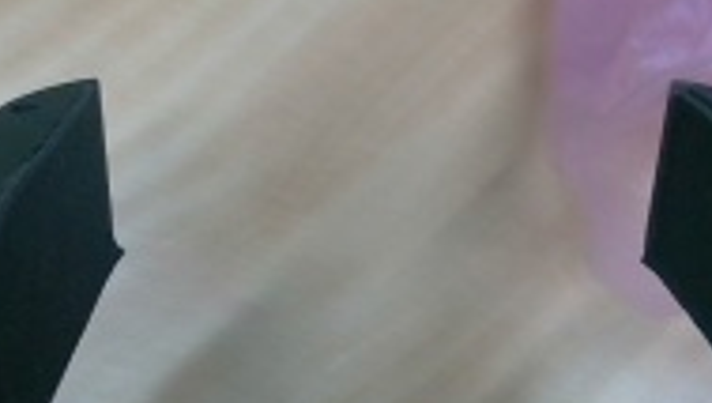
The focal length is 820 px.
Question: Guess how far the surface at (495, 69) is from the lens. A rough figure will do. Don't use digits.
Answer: one hundred fifty-two millimetres

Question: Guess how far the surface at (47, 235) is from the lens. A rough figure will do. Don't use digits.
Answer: eighty millimetres

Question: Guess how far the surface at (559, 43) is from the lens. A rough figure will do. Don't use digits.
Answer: one hundred fifty-seven millimetres

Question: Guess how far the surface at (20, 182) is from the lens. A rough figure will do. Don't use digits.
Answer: seventy-four millimetres

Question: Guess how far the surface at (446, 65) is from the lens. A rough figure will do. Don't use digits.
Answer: one hundred fifty-two millimetres

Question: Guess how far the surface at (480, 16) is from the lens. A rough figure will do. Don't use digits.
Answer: one hundred fifty-eight millimetres

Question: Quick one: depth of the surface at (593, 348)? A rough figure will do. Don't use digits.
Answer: one hundred thirty-one millimetres

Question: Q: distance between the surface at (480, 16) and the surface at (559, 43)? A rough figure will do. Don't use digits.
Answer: sixteen millimetres

